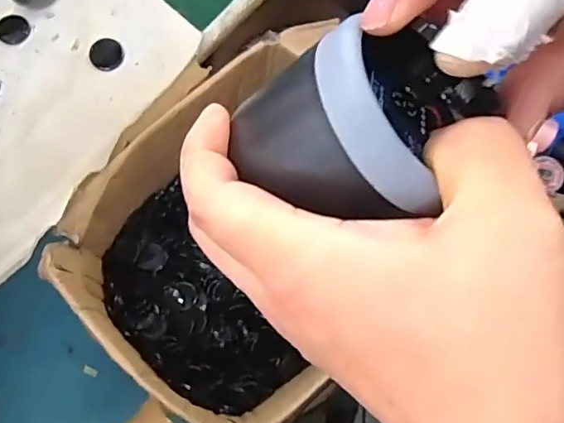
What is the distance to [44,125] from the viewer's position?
1.867ft

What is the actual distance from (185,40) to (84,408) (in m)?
0.988

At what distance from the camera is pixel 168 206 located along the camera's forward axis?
0.769m

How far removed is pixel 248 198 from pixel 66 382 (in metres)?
1.278

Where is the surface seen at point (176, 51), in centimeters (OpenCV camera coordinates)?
(-11.9, -18.1, 60.5)

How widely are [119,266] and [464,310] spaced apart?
2.142 feet

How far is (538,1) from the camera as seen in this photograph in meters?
0.120

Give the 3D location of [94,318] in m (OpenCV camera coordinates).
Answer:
(-0.198, 0.113, 0.556)

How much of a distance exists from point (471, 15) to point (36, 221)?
0.524m

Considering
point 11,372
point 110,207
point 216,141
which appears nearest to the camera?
point 216,141

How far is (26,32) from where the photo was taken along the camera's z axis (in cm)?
59.9

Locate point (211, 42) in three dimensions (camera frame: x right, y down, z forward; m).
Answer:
(-0.082, -0.194, 0.620)

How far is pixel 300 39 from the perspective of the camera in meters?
0.664

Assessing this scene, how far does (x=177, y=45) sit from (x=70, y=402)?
38.36 inches

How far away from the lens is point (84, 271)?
24.34 inches

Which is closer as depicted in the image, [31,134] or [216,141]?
[216,141]

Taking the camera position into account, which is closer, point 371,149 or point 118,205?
point 371,149

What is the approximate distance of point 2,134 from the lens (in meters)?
0.562

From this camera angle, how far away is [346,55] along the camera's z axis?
0.451ft

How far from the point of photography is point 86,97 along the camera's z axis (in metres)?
0.580

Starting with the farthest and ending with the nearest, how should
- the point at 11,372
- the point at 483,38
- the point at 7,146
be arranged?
the point at 11,372 → the point at 7,146 → the point at 483,38

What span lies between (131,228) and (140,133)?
0.618ft
